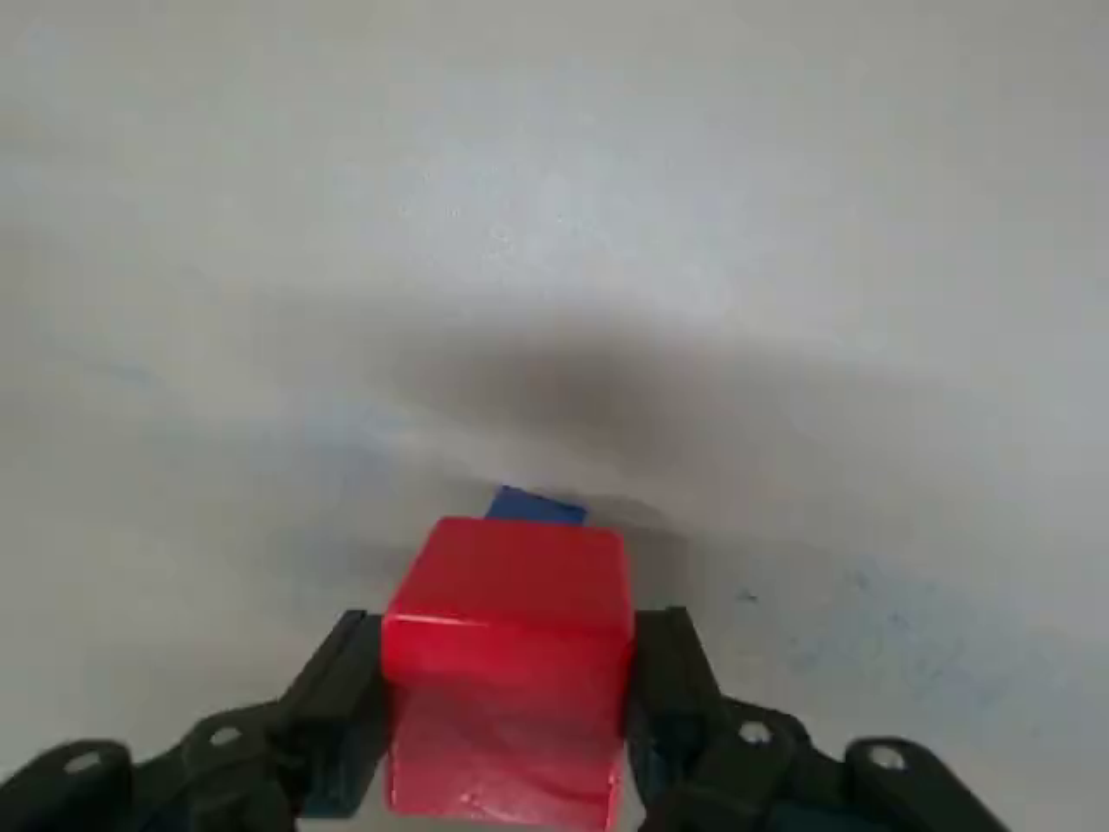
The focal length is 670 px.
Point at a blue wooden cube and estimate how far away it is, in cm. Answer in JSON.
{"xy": [536, 505], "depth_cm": 22.4}
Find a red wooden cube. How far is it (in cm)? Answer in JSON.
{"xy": [506, 669], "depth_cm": 11.9}
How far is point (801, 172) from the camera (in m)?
0.211
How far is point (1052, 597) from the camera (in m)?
0.230
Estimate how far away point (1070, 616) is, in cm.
23.1
